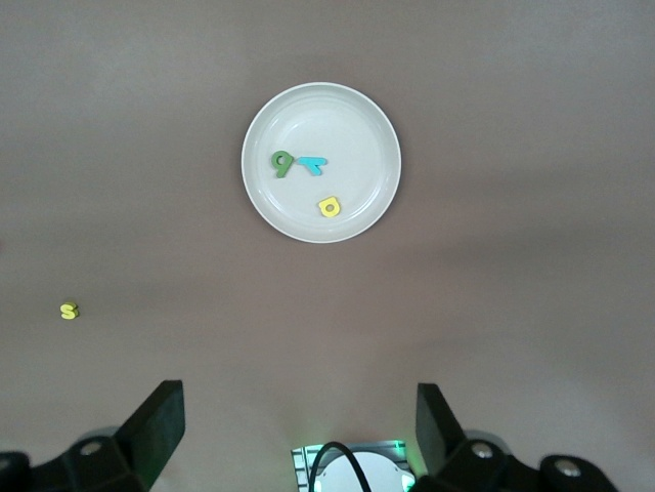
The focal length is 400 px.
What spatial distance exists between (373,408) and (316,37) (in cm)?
55.0

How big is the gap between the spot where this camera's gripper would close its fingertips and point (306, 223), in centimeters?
38.1

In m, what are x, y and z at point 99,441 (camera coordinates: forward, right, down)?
(0.108, -0.064, 0.053)

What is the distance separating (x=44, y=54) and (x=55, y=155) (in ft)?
0.391

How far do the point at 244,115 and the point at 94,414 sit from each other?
0.555m

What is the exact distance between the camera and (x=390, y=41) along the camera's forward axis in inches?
18.29

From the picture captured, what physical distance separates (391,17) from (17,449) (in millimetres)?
900

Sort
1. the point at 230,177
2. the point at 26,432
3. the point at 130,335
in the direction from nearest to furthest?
the point at 230,177
the point at 130,335
the point at 26,432

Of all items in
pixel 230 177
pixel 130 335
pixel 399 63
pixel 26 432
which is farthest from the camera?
pixel 26 432

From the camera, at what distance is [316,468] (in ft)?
2.267

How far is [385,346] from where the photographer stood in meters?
0.608

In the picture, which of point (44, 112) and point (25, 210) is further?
point (25, 210)

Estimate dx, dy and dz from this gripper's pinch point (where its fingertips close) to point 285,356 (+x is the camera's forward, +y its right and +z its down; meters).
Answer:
(0.452, -0.059, 0.109)

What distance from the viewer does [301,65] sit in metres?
0.474

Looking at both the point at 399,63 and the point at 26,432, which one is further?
the point at 26,432

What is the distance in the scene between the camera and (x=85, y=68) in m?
0.477

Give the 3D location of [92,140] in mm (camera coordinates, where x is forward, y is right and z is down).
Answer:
(506, -306, -137)

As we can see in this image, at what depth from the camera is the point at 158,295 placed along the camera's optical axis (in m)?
0.582

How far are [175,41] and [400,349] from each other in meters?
0.516

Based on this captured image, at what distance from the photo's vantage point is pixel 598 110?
488 millimetres

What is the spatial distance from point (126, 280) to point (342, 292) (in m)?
0.315

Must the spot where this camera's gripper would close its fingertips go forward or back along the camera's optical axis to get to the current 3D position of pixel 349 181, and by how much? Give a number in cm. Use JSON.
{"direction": "forward", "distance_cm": 35.4}

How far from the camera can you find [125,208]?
0.537 m

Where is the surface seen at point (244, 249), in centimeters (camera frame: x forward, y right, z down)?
(55.6, -12.0, 0.3)

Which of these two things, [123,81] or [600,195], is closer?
[123,81]

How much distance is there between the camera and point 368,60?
472mm

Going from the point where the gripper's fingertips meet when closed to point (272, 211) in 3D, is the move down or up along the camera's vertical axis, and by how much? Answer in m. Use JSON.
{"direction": "up", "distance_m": 0.107}
